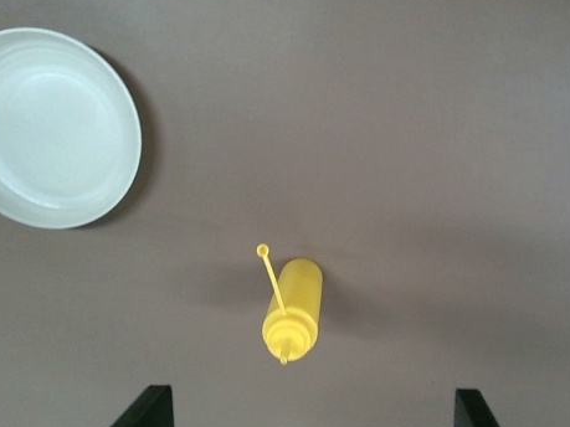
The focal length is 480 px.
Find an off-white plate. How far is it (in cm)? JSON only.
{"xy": [46, 138], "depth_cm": 50.0}
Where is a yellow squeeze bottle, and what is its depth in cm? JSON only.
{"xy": [292, 314], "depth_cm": 40.9}
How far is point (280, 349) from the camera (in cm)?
39.9
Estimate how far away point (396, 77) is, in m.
0.493
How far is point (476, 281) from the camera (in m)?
0.549
